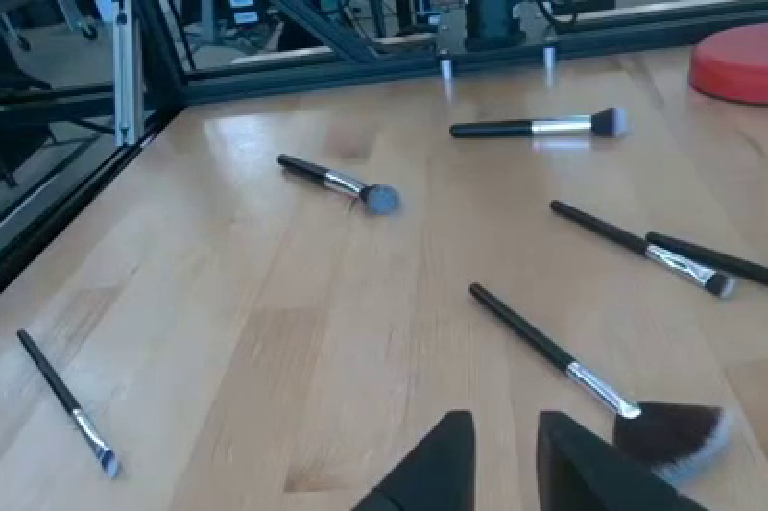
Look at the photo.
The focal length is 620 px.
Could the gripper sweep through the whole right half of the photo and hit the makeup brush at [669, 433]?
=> yes
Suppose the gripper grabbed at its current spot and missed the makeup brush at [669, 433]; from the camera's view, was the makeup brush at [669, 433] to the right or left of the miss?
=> right
